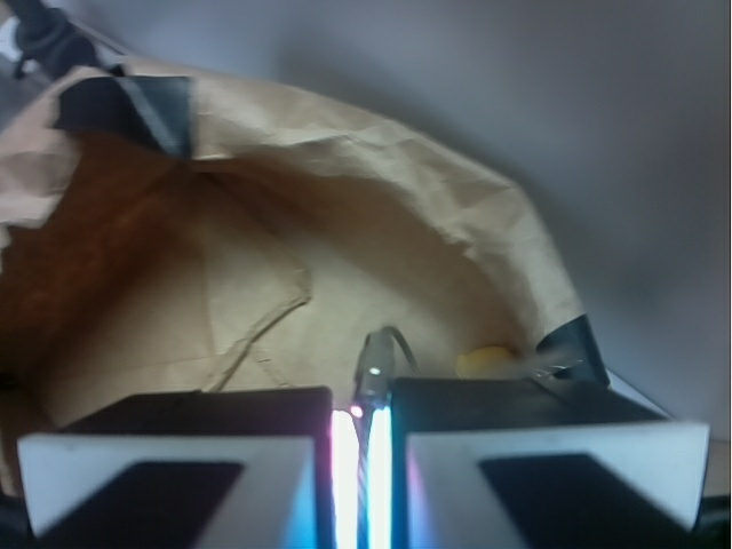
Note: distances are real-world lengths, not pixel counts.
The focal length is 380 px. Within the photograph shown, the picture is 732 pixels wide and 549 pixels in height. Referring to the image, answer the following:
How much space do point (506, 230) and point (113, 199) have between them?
0.603 feet

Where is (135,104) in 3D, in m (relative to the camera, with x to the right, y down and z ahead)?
(-0.061, -0.050, 0.103)

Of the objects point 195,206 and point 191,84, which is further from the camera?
point 195,206

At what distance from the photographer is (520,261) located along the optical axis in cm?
11.0

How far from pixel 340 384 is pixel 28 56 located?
0.304 meters

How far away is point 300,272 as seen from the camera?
21.0cm

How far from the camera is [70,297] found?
19.7 centimetres

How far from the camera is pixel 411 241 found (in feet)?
0.633

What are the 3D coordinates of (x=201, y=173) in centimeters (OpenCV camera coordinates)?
(-8.5, -6.2, 21.8)

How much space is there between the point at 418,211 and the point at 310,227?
97 millimetres

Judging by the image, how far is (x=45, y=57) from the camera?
225 mm

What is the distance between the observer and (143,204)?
20.7 centimetres

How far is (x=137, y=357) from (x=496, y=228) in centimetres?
18.7

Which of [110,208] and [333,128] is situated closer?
[333,128]

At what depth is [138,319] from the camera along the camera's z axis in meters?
0.202

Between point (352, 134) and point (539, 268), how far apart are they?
6.8 centimetres

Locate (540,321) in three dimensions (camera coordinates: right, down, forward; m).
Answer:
(0.054, 0.012, 0.104)

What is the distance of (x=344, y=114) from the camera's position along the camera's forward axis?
11.6 centimetres

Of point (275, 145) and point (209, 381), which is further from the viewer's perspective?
point (209, 381)

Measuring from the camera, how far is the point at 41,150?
0.329 feet

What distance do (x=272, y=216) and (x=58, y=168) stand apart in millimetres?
118
